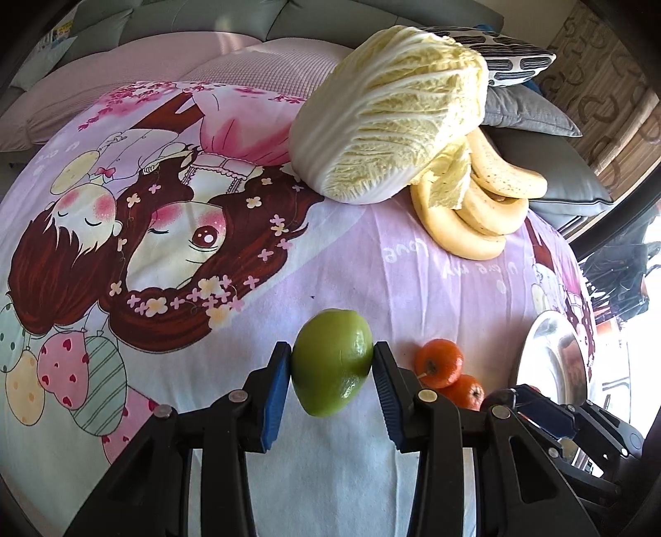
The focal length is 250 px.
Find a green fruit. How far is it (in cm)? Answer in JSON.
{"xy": [333, 362], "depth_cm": 10.5}
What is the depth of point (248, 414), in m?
0.072
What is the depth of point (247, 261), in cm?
17.5
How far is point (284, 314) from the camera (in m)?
0.167
